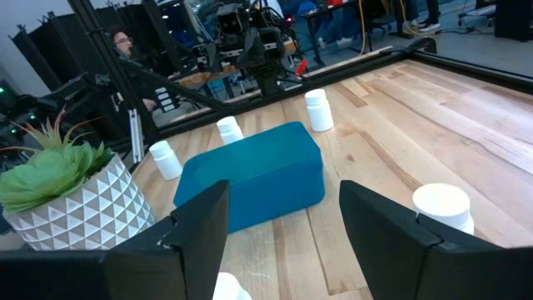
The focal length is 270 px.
Question: How far apart are the jaw tips and the bottle at pixel <319, 111> in inches?
Answer: About 15.6 in.

Question: The green plant: left or right of the hand?
Answer: Left.

Question: What's the along-axis gap between the gripper tips and the green plant in inches?
Answer: About 6.9 in.

